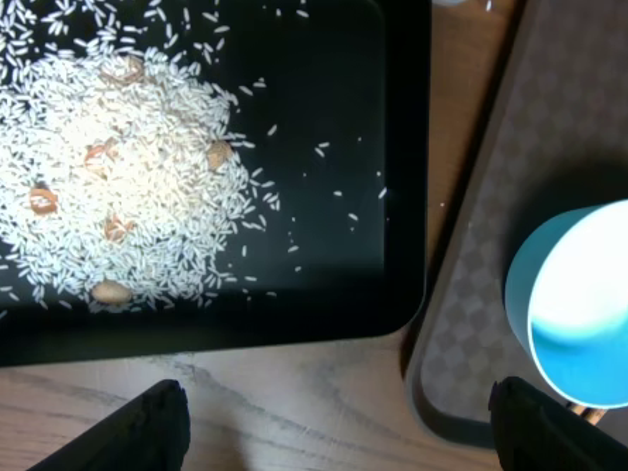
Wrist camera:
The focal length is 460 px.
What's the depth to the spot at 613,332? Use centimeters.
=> The camera is 28.5 centimeters from the spot at 613,332.
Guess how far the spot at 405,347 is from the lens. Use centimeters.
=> Depth: 28.2 centimeters.
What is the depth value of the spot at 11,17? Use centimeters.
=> It's 22.3 centimeters away.
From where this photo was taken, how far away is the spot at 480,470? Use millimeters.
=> I'd estimate 304 millimeters.
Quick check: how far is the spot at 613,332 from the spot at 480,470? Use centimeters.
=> 12.8 centimeters
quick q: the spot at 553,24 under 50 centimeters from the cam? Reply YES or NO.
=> YES
